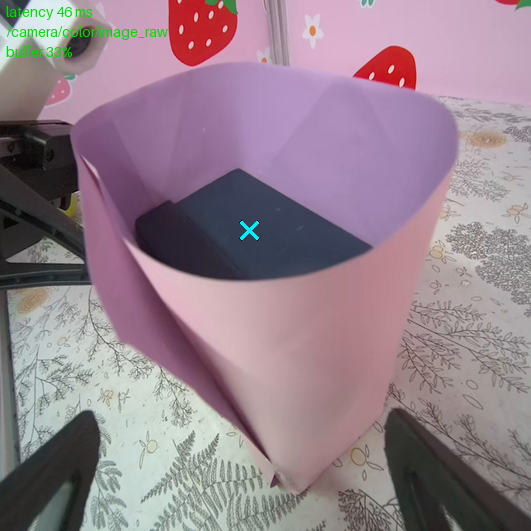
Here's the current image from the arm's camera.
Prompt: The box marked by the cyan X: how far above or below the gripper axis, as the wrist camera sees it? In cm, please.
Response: up by 3.0 cm

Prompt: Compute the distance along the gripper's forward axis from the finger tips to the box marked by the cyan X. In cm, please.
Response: 8.3 cm

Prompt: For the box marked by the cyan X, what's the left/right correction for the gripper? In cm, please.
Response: right by 0.6 cm

